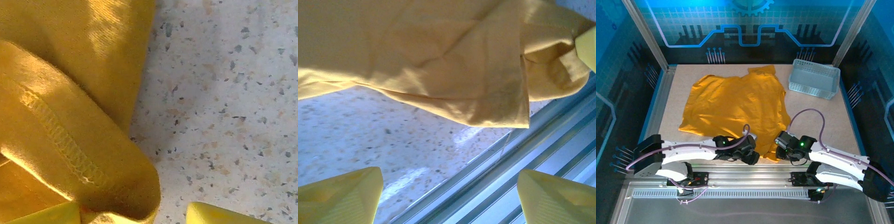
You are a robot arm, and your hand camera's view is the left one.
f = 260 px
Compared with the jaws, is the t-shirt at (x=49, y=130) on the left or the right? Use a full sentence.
The side of the gripper that the t-shirt at (x=49, y=130) is on is the left.

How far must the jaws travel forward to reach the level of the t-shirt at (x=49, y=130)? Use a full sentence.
Only counting the approach direction, the t-shirt at (x=49, y=130) is forward of the fingertip plane by 14 millimetres.

